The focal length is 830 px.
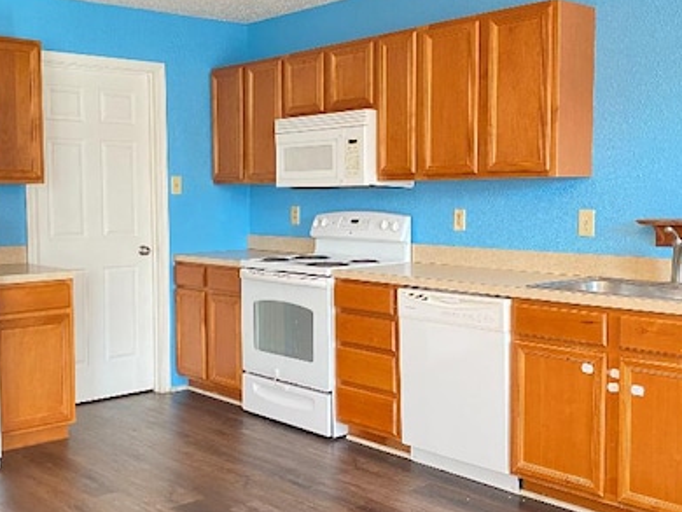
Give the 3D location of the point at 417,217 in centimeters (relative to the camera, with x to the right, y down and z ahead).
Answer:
(41, -21, 462)

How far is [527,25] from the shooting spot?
3.68 m

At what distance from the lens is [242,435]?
172 inches

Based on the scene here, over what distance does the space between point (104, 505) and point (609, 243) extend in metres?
2.45

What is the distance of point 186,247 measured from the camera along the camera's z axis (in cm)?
543

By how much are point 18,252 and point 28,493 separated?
1589mm

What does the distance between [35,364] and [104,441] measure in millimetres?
535

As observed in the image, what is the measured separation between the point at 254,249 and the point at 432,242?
1553 millimetres

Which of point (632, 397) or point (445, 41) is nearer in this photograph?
point (632, 397)

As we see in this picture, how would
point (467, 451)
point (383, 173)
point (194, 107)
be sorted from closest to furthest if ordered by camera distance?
1. point (467, 451)
2. point (383, 173)
3. point (194, 107)

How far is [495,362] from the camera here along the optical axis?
11.6ft

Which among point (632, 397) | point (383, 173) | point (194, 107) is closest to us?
point (632, 397)

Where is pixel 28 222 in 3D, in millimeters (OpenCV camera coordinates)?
(-1773, -189, 4624)

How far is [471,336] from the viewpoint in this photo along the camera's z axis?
361cm

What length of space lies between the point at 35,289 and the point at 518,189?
2423 mm

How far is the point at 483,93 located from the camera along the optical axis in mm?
3860

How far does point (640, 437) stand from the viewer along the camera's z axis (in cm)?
311

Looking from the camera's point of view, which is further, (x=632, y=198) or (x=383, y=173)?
(x=383, y=173)

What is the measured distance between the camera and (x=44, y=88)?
4712 millimetres

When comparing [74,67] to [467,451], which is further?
[74,67]

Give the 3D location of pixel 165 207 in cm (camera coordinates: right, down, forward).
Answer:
(-113, -31, 529)

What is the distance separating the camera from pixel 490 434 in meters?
3.58

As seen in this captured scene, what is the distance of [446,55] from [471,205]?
79 cm
